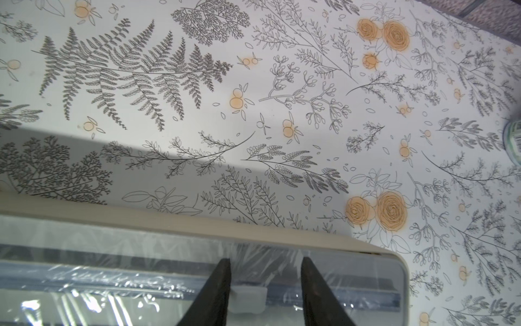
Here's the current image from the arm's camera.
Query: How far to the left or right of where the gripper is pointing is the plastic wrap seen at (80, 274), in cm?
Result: Just about 9.4 cm to the left.
